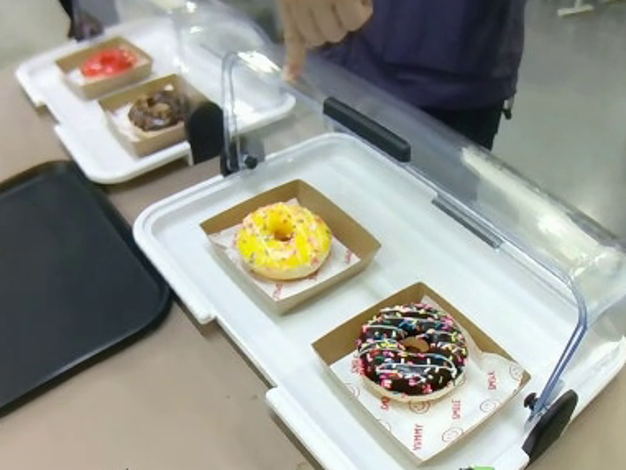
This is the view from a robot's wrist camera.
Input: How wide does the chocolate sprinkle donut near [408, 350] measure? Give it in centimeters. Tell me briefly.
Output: roughly 9.1 cm
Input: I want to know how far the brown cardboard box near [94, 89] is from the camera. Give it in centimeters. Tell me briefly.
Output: The depth is 82.3 cm.
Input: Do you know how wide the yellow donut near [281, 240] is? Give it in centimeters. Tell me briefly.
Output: Around 9.2 cm across.
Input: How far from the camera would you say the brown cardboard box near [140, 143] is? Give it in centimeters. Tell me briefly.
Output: Its depth is about 71.4 cm.
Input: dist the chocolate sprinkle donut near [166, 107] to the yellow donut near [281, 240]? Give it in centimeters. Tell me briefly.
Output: ~30.8 cm
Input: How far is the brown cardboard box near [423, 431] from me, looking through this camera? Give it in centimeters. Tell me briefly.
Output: Somewhere near 46.5 cm.
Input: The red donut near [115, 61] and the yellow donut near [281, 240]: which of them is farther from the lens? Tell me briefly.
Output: It would be the red donut.
